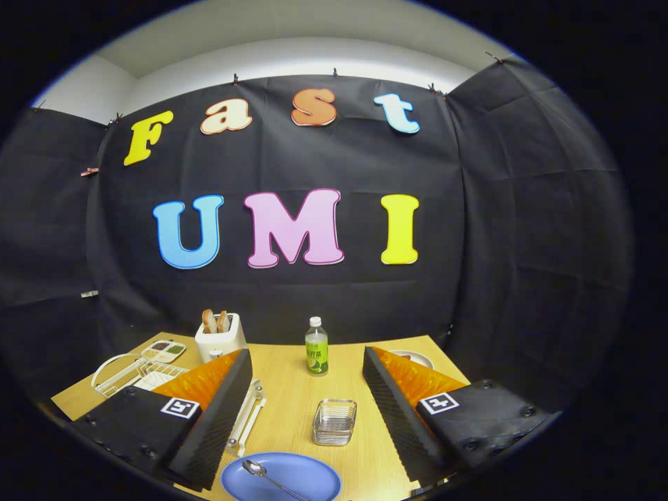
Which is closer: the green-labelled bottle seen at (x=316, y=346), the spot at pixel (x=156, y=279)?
The green-labelled bottle seen at (x=316, y=346)

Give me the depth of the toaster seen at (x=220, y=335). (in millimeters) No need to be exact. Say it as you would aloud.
Four hundred ninety-seven millimetres

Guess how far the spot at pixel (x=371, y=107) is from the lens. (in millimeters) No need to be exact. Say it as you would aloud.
Seven hundred ninety-nine millimetres

